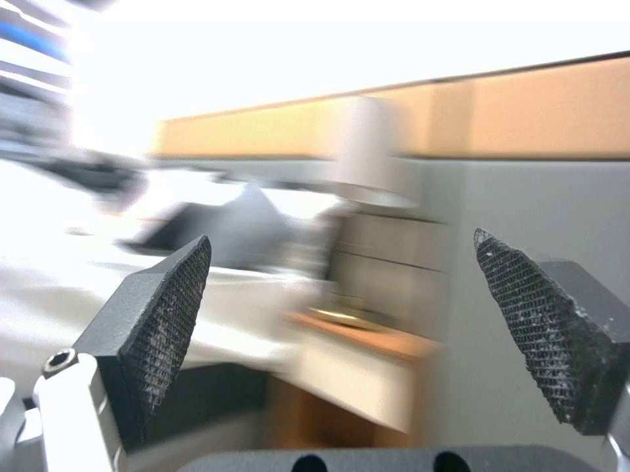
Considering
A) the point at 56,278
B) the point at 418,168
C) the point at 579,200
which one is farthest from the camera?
the point at 418,168

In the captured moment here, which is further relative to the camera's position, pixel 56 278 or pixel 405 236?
pixel 405 236

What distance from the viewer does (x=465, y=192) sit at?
1045 mm

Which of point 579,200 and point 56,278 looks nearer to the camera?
point 56,278

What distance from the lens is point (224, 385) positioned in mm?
957

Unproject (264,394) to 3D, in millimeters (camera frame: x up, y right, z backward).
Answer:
(-429, -190, -1133)

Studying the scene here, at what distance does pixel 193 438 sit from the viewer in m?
0.871

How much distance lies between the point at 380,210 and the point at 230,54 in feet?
4.027

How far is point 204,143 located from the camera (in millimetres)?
1908

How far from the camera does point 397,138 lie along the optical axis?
1197 mm

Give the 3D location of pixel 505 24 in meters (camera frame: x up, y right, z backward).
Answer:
(0.541, 0.647, -1.094)

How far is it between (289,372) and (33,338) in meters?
0.611

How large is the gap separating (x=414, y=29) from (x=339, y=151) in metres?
0.562

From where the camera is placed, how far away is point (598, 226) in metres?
0.848

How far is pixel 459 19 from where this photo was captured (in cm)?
118.0

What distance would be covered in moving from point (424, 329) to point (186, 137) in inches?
65.19

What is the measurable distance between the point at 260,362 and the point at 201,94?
4.771 ft

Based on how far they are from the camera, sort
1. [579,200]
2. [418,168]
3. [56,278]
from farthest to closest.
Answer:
[418,168]
[579,200]
[56,278]

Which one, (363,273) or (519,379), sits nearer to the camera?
(519,379)

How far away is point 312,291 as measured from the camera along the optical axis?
1.097m

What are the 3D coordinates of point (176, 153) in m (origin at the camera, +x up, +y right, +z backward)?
(0.386, -0.902, -2.039)

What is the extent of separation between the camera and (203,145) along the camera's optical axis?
1.913m

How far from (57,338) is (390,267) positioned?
951 mm
